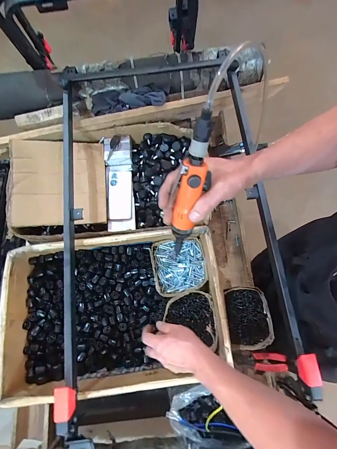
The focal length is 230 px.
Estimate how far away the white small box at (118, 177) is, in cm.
72.9
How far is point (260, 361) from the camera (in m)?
0.662
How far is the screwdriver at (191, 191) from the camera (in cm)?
36.3
